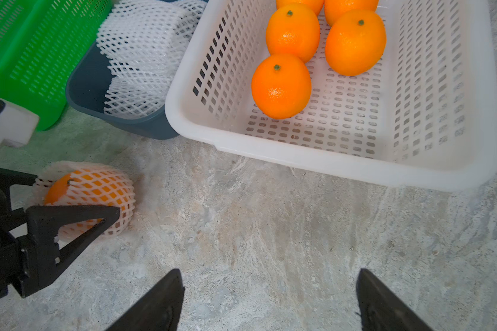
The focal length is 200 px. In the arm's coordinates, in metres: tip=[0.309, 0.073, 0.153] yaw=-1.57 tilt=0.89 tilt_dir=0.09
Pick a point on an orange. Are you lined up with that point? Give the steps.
Orange: pixel (56, 190)
Where the gripper would land if lowered straight down: (281, 267)
Gap right in the image ~ -0.250 m
Gap up in the image ~ 0.072 m
Image right, in the arm's axes = (cos(yaw), sin(yaw)) = (cos(-1.57), sin(-1.57)) = (0.001, -1.000)
Image up, in the arm's axes = (-sin(yaw), cos(yaw)) = (1.000, 0.001)
Move = gap right * image right + gap up * image up = -0.250 * (0.001, -1.000) + 0.072 * (1.000, 0.001) = (0.072, 0.250) m
Goal = tip + move = (0.309, 0.073) + (0.072, 0.250) = (0.381, 0.323) m
Distance to move = sqrt(0.072**2 + 0.250**2) = 0.260 m
Lined up (within 0.02 m)? 0.260 >= 0.02, so no
